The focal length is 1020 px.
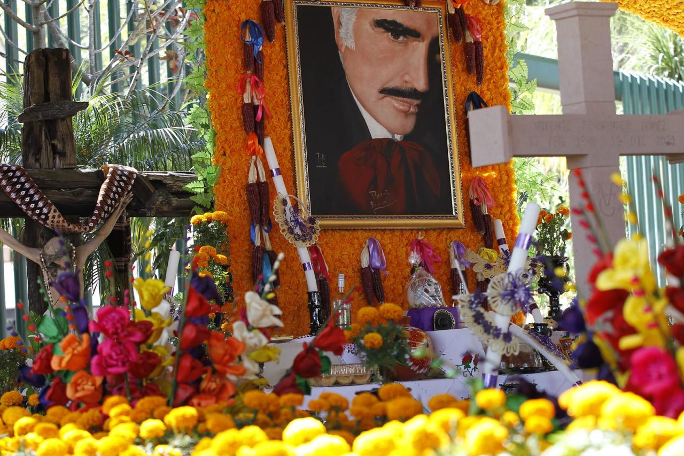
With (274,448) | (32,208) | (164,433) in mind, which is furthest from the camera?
(32,208)

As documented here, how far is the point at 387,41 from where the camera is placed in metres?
6.60

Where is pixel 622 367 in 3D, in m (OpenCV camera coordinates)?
(0.61, 0.31, 2.24)

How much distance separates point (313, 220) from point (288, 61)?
1.01 m

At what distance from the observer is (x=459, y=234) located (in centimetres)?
674

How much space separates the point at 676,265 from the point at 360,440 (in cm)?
76

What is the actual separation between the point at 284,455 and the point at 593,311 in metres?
0.74

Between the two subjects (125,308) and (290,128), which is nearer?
(125,308)

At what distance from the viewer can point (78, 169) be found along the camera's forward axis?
670 centimetres

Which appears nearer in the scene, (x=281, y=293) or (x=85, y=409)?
(x=85, y=409)

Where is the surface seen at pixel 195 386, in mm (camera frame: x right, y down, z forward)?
(-427, 464, 2970)

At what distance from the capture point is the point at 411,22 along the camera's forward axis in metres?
6.69

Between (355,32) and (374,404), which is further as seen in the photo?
(355,32)

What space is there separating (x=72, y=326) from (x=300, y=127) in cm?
335

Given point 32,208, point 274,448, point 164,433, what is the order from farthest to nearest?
point 32,208
point 164,433
point 274,448

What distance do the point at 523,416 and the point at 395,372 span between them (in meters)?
2.48

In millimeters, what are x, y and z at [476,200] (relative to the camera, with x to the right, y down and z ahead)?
(898, -182, 6772)

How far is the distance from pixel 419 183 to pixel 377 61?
2.75 ft

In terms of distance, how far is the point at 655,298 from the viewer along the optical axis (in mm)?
2173

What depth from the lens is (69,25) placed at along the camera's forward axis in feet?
39.8

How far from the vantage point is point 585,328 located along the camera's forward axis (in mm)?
2482

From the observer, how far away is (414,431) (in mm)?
2019

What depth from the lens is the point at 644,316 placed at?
6.88ft
